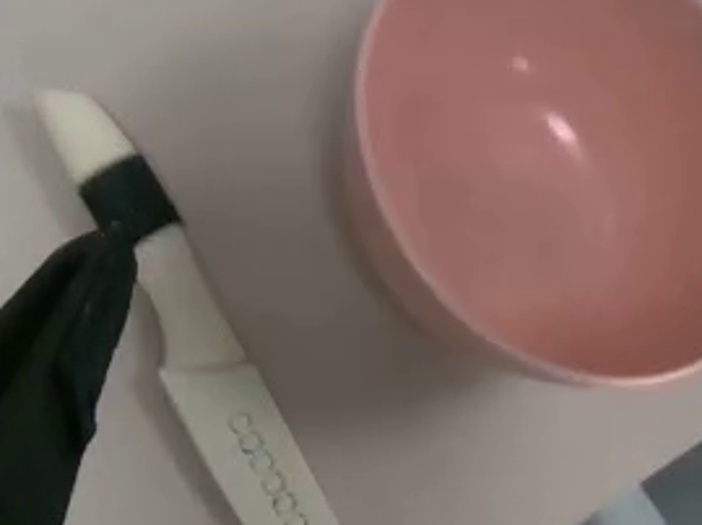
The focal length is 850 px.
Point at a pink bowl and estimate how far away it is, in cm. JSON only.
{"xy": [568, 170], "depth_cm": 31.5}
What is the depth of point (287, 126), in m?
0.301
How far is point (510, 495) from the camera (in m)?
0.295
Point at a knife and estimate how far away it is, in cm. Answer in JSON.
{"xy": [209, 378], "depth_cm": 25.9}
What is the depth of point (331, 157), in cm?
30.3
